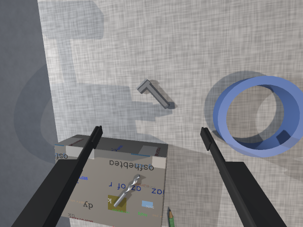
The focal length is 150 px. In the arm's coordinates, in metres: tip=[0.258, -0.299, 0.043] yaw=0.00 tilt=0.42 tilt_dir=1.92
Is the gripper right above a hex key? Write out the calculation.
Hex key: at (154, 93)
Spot straight below the gripper: (159, 118)
Gap right in the picture: about -0.007 m
Gap up in the picture: about 0.036 m
Picture right, in the arm's axes = (cos(yaw), sin(yaw)) = (cos(0.00), sin(0.00)) = (1.000, 0.000)
Picture up, in the arm's axes = (-sin(yaw), cos(yaw)) = (0.000, 1.000)
Move = gap right * picture right + gap up * picture up = -0.007 * (1.000, 0.000) + 0.036 * (0.000, 1.000) = (-0.007, 0.036) m
Target = tip + move = (0.258, -0.299) + (-0.007, 0.036) = (0.251, -0.263) m
Length of the move = sqrt((-0.007)^2 + 0.036^2) = 0.037 m
Lined up (within 0.02 m)? 0.037 >= 0.02, so no
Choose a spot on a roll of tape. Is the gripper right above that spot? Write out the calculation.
Roll of tape: at (287, 126)
Spot straight below the gripper: (159, 118)
Gap right in the picture: about 0.156 m
Gap up in the picture: about -0.003 m
Picture right, in the arm's axes = (cos(yaw), sin(yaw)) = (cos(0.00), sin(0.00)) = (1.000, 0.000)
Picture up, in the arm's axes = (-sin(yaw), cos(yaw)) = (0.000, 1.000)
Move = gap right * picture right + gap up * picture up = 0.156 * (1.000, 0.000) + (-0.003) * (0.000, 1.000) = (0.156, -0.003) m
Target = tip + move = (0.258, -0.299) + (0.156, -0.003) = (0.414, -0.302) m
Length of the move = sqrt(0.156^2 + (-0.003)^2) = 0.156 m
Lined up (within 0.02 m)? 0.156 >= 0.02, so no
